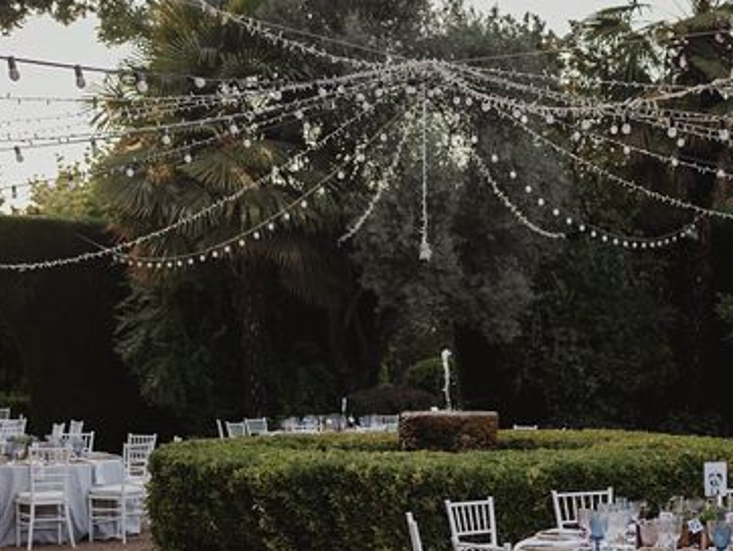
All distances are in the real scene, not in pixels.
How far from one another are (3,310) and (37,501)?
8.02 m

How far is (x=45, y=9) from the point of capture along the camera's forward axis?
21718mm

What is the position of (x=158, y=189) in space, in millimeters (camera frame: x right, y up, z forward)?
(-2496, 1035, 16711)

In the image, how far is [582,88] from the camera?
55.4 feet

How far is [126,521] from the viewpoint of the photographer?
12822 mm

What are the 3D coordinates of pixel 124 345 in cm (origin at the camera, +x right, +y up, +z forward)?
(-331, -96, 1896)

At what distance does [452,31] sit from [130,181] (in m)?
4.33

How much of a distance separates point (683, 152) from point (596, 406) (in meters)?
3.95

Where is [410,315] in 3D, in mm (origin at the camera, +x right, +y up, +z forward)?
(527, -477, 16450)

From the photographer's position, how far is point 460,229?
1707 cm

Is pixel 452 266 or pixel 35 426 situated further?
pixel 35 426

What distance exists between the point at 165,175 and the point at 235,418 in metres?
3.79

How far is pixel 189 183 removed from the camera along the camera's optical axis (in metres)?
16.9

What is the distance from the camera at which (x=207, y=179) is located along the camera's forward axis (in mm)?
16373

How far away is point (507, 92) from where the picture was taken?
1658cm

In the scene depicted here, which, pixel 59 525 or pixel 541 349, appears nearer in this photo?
pixel 59 525

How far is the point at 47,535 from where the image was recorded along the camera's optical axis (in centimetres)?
1260

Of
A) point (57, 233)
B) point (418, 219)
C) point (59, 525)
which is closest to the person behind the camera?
point (59, 525)

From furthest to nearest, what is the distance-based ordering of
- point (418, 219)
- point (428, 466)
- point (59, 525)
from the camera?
point (418, 219) → point (59, 525) → point (428, 466)

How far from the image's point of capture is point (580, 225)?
1744 centimetres

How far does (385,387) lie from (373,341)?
1419 mm

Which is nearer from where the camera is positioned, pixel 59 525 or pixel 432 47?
pixel 59 525

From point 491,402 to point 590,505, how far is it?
10618mm
